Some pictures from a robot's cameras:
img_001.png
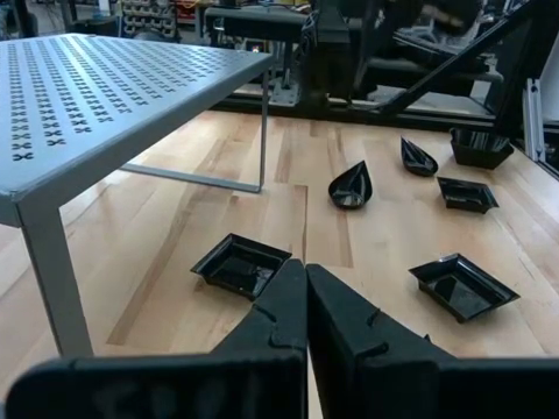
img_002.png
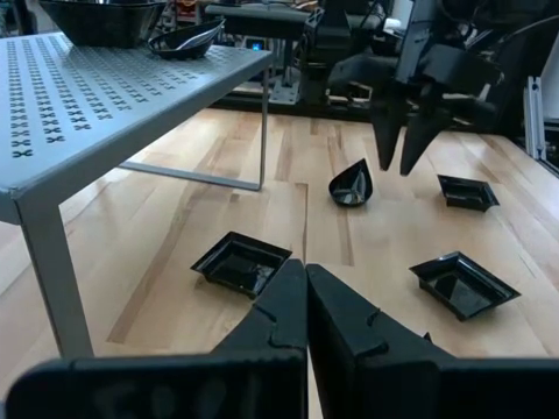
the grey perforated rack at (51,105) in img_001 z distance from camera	19.4 cm
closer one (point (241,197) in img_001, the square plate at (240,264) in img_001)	the square plate at (240,264) in img_001
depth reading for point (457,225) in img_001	43.1 cm
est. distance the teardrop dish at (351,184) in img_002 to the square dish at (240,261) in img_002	19.7 cm
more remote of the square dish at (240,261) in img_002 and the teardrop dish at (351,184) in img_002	the teardrop dish
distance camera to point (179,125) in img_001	21.1 cm
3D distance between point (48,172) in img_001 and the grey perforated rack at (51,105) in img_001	8.8 cm
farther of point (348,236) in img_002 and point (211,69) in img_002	point (348,236) in img_002
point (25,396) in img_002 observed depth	3.5 cm
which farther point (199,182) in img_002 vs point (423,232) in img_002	point (199,182) in img_002
